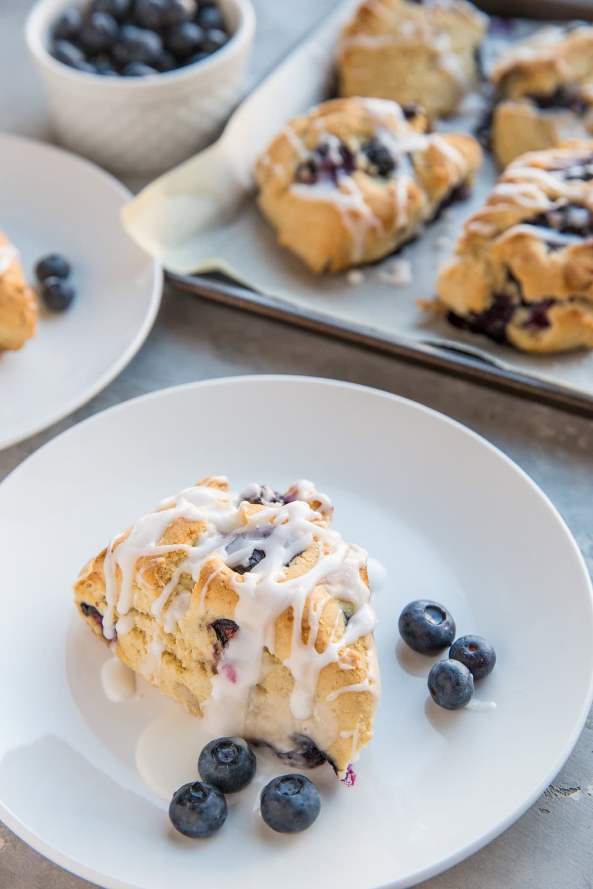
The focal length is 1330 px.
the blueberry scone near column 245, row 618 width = 8.6 centimetres
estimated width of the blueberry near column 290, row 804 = 1.6 centimetres
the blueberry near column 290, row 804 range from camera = 34.7 centimetres
